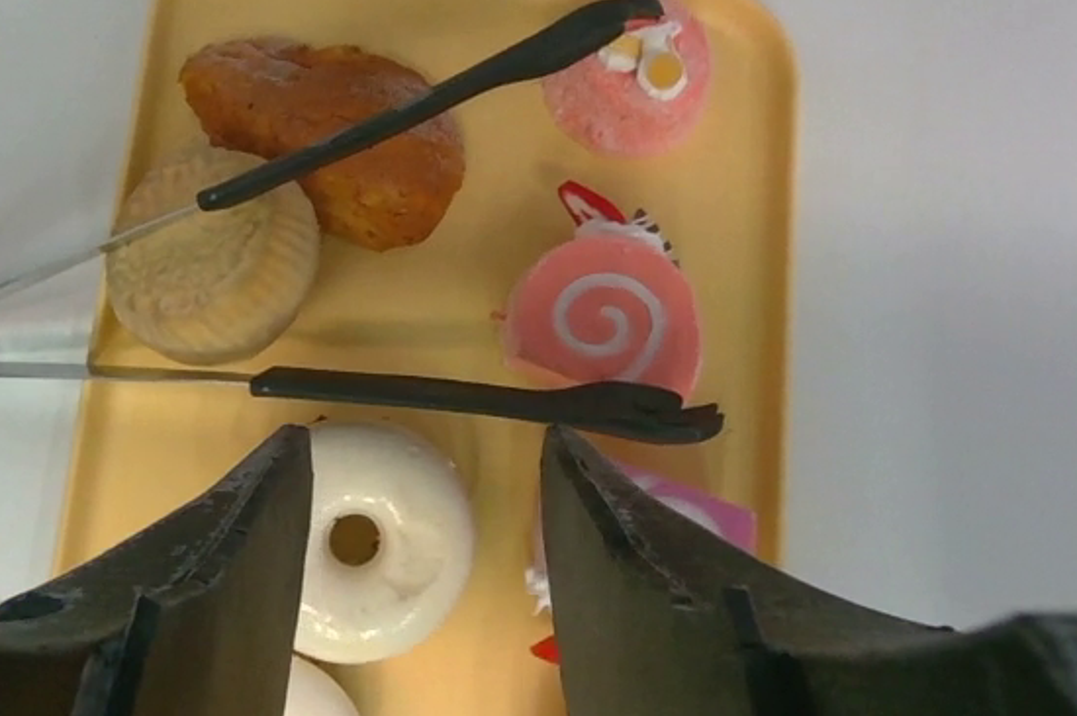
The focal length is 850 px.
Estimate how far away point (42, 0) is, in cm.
29.5
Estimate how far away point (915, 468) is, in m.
0.28
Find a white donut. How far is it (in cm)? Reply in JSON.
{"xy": [378, 603], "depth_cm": 23.5}
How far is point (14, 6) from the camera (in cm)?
29.4
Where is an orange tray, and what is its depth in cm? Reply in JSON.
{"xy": [425, 2], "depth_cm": 30.1}
